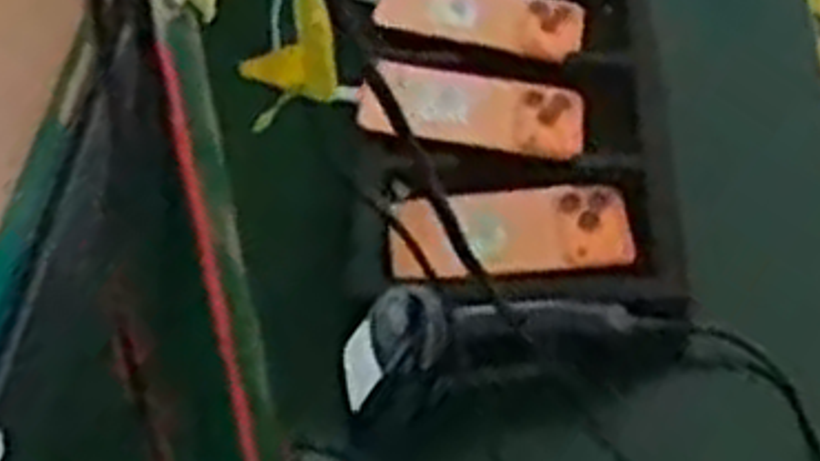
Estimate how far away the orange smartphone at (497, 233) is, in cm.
102.8
